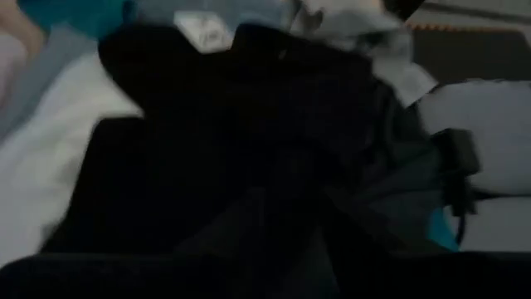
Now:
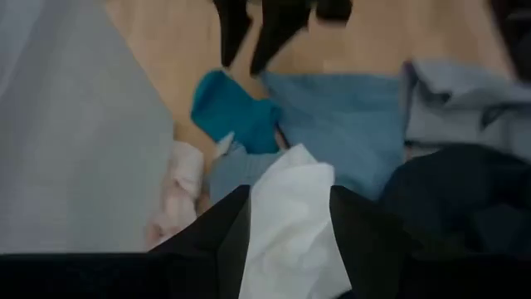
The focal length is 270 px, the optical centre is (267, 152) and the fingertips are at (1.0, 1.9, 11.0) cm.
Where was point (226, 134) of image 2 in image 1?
[59, 21]
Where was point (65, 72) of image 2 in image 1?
out of view
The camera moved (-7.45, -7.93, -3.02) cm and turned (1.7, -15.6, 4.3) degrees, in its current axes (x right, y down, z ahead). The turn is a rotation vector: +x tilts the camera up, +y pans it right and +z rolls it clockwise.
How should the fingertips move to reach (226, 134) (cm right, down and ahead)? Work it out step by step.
Match in image 1: (59, 21)
Lens distortion: small
Without the rotation = (59, 21) rotated by (-1.7, 15.6, -4.3) degrees = (152, 60)
Disparity in x = 152 - 226 = -74 px
Pixels from centre = 152 - 267 = -115 px
Depth = (focal length * move right - pixels from centre * move ahead) / disparity = (270 * (-7.45) - (-115) * (-3.02)) / (-74) = (-2011.5 - 347.3) / (-74) = -2358.8 / (-74) = 31.9 cm
Right of the camera = (x - centre x) * depth / focal length = (226 - 267) * 31.9 / 270 = -4.8 cm
Down from the camera = (y - centre y) * depth / focal length = (134 - 152) * 31.9 / 270 = -2.1 cm
Offset = (right, down, depth) - fingertips = (-4.8, -2.1, 31.9) - (1.0, 1.9, 11.0) = (-5.8, -4.0, 20.9) cm
Is that point where the fingertips would close? no
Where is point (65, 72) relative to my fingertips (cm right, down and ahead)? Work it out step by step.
Match in image 1: out of view, so can't triangulate
Depth by eye: about 16.4 cm
Right of the camera = (x - centre x) * depth / focal length = (65 - 267) * 16.4 / 270 = -12.3 cm
Down from the camera = (y - centre y) * depth / focal length = (72 - 152) * 16.4 / 270 = -4.9 cm
Offset = (right, down, depth) - fingertips = (-12.3, -4.9, 16.4) - (1.0, 1.9, 11.0) = (-13.3, -6.8, 5.4) cm
Is that point where the fingertips would close? no
